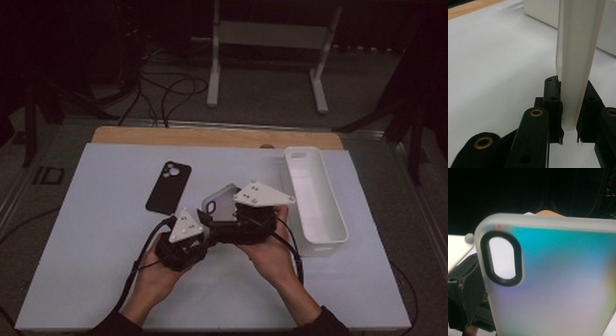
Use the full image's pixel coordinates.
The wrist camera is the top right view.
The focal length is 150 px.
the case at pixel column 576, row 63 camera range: 0.06m
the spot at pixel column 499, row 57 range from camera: 0.28m
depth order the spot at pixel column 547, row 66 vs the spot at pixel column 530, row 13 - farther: the spot at pixel column 530, row 13
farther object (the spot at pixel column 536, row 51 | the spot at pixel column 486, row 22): the spot at pixel column 486, row 22
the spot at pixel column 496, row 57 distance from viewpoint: 0.28m
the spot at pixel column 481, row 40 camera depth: 0.31m
